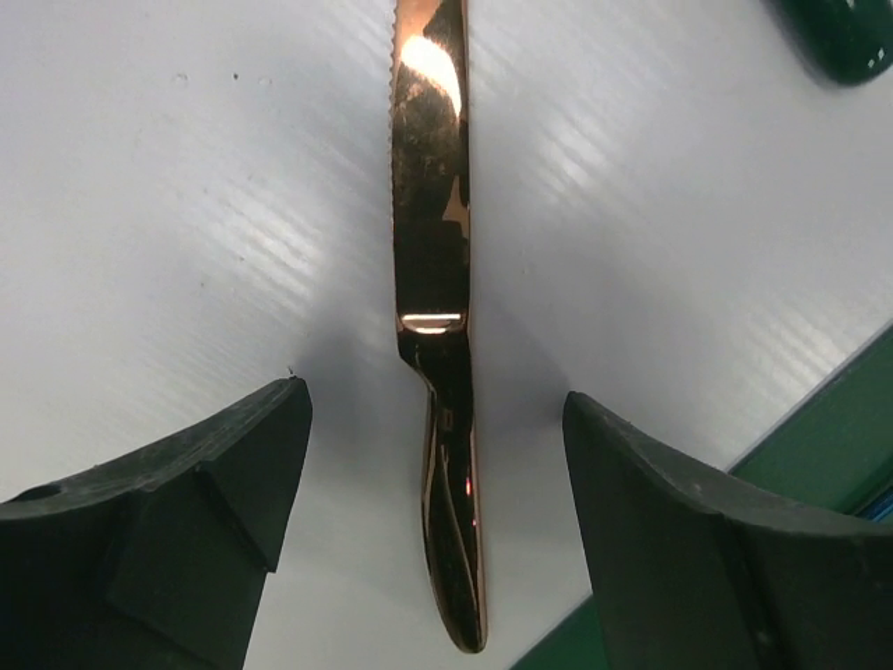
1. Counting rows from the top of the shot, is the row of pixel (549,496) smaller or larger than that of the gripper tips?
Larger.
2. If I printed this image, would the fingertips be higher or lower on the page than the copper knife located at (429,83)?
Lower.
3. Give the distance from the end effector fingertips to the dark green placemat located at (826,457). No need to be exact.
Approximately 11 cm.
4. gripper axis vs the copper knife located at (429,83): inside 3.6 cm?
nope
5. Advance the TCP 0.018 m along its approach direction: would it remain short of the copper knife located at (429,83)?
yep
